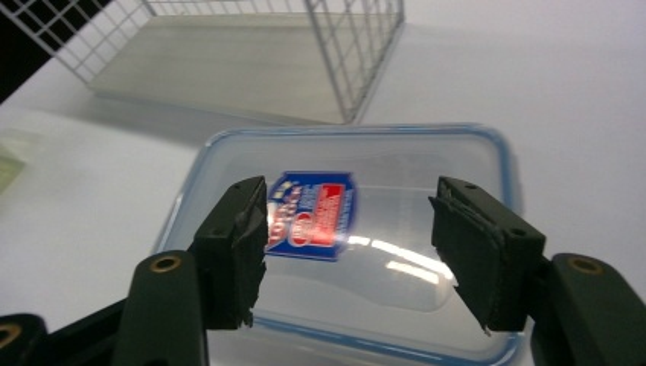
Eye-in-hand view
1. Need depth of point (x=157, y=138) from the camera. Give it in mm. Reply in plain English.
Relative to the camera, point (x=157, y=138) sits at a depth of 368 mm.
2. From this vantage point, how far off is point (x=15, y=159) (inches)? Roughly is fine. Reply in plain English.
The z-distance from the camera to point (x=15, y=159) is 17 in.
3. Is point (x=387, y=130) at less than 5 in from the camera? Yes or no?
no
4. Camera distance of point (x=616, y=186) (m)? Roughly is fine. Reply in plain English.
In camera coordinates, point (x=616, y=186) has a depth of 0.21 m.
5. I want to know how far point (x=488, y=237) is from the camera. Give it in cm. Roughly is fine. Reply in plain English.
The camera sees point (x=488, y=237) at a depth of 8 cm.
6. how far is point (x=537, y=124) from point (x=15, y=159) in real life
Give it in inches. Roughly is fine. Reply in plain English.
The straight-line distance between point (x=15, y=159) and point (x=537, y=124) is 23 in.
